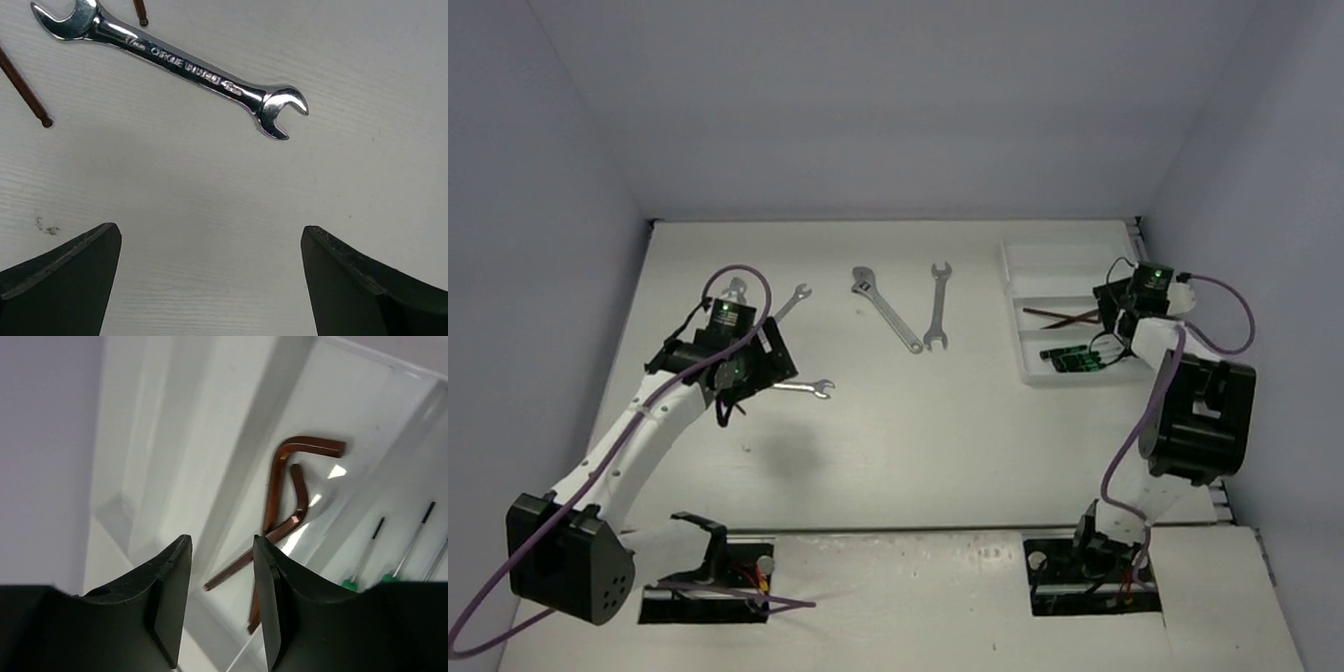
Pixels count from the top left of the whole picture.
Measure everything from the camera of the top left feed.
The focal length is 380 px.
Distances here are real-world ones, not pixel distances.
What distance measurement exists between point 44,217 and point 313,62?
0.689 ft

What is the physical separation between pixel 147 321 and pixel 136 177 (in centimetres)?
11.9

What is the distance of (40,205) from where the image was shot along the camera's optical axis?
0.24 m

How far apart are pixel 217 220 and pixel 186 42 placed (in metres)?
0.13

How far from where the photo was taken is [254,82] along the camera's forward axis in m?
0.26

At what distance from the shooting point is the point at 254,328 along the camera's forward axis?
0.32 meters

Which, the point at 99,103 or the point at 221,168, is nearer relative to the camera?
the point at 99,103

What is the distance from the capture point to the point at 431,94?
0.990 ft

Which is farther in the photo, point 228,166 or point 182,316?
point 182,316

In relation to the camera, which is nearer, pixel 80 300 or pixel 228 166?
pixel 80 300

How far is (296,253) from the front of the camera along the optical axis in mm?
309

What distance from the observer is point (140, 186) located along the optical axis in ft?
0.84

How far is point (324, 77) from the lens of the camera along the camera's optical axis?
0.27m

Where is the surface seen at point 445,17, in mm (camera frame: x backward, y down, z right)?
(-285, -113, 167)

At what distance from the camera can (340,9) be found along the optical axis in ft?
0.85

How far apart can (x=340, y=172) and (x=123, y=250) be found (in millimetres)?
177

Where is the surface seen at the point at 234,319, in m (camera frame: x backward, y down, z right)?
(-0.311, 0.129, 0.009)

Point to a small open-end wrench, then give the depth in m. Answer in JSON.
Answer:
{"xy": [172, 55], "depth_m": 0.234}
